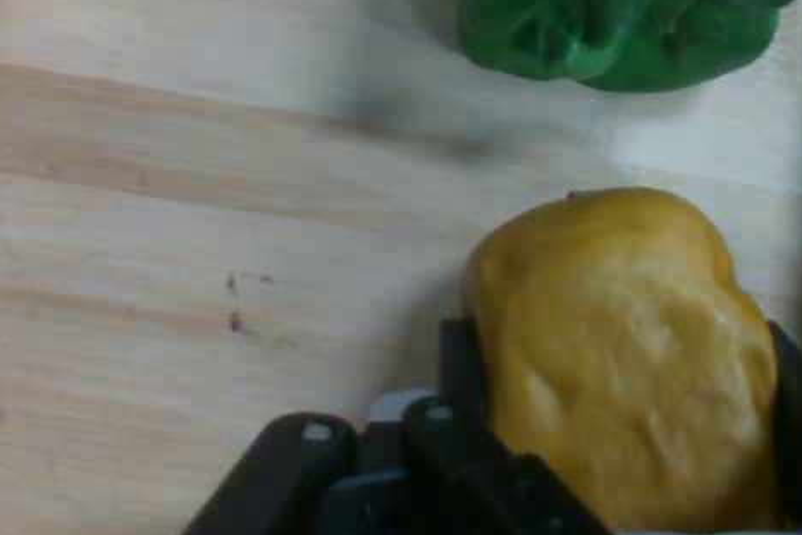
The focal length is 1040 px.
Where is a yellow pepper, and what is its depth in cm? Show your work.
Pixel: (629, 351)
Endpoints: (485, 363), (776, 359)
Size in pixels = √((776 − 485)² + (363 − 359)²) = 291 px
Physical size ≈ 4.2 cm
Depth = focal length × physical size ÷ size in pixels = 1040 × 4.2 ÷ 291 = 15.0 cm
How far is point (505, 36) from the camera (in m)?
0.193
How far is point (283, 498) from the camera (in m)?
0.116
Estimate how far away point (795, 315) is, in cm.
21.9
